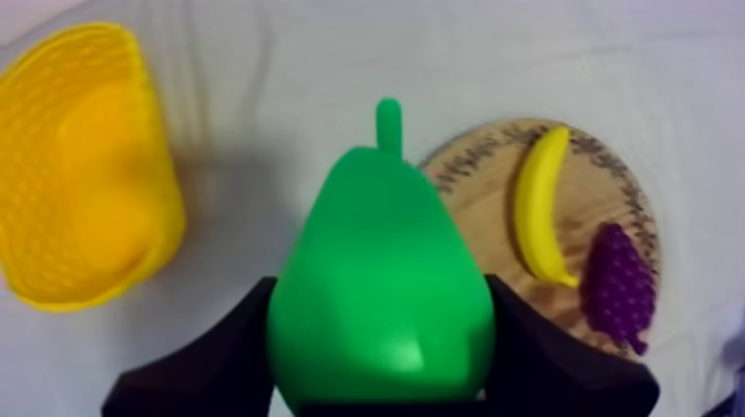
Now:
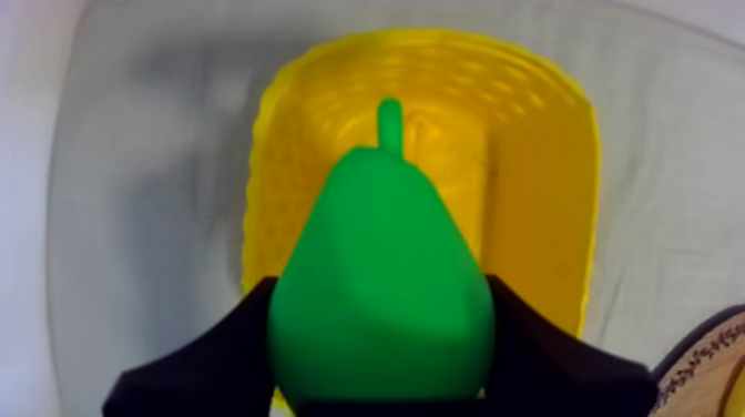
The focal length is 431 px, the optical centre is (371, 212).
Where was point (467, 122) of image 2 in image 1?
[129, 105]
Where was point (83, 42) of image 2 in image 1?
out of view
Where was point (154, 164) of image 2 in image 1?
out of view
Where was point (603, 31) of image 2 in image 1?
out of view
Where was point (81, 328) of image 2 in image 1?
out of view
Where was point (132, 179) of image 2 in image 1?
out of view
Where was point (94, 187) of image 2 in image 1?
out of view
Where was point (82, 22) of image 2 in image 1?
out of view
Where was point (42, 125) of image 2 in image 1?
out of view
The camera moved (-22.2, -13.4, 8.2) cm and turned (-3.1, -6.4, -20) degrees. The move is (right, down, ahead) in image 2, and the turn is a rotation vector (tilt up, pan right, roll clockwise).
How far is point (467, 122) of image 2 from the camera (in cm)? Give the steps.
In image 1: (129, 105)
Lens distortion: too large to triangulate
Depth ≈ 31.1 cm
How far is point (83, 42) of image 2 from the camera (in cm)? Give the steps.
In image 1: out of view, so can't triangulate
Depth ≈ 35.3 cm
